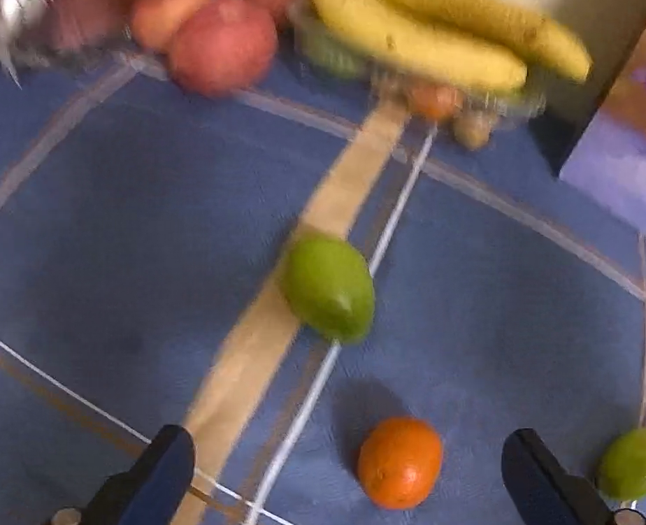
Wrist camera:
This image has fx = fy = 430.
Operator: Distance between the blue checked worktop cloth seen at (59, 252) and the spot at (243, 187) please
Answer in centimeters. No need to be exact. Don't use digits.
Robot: eleven centimetres
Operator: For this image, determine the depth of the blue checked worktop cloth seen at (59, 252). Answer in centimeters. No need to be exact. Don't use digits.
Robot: twenty centimetres
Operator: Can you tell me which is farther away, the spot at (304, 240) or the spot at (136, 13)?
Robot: the spot at (136, 13)
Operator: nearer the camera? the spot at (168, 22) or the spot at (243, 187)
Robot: the spot at (243, 187)
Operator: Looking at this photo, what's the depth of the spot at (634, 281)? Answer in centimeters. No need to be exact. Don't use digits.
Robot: twenty-five centimetres
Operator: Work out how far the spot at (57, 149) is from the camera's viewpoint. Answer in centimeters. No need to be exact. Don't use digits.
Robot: twenty-four centimetres
